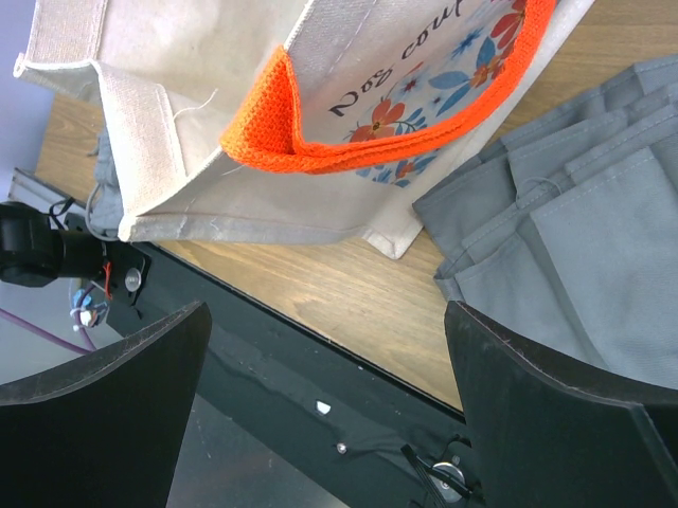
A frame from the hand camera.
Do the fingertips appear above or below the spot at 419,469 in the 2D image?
Above.
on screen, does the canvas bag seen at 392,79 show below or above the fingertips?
Above.
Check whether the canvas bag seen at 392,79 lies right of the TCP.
Yes.
